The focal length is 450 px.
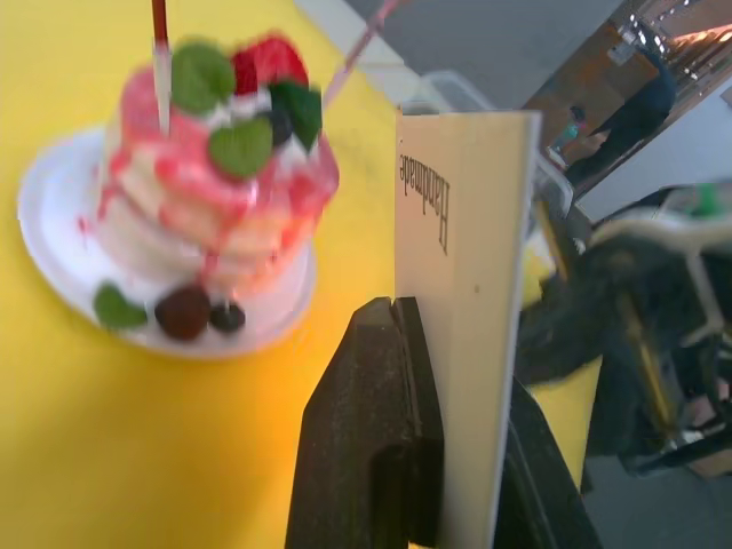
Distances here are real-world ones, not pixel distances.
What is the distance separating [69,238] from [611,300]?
0.639 feet

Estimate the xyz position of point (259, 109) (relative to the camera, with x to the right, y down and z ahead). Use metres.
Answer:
(-0.036, -0.055, 0.149)

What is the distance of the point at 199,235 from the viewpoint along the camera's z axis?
0.148m

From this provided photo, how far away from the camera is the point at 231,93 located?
0.147 meters

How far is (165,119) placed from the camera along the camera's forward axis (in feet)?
0.446

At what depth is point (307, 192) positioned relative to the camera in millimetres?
165

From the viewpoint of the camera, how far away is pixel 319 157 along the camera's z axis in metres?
0.176

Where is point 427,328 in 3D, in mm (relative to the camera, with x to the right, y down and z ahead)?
(9, 8, 69)

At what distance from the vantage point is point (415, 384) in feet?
0.208

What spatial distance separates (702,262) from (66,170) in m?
0.234

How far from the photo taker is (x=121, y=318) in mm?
150

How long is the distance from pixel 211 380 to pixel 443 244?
13.6cm

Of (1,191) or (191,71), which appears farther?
(1,191)

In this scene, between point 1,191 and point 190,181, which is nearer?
point 190,181

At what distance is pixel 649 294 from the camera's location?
0.163 m

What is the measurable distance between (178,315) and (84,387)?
0.036m

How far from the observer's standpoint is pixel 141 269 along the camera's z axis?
15.9 cm

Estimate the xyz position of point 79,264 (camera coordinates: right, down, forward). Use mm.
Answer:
(-99, -3, 152)

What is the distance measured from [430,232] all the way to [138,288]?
0.127 metres
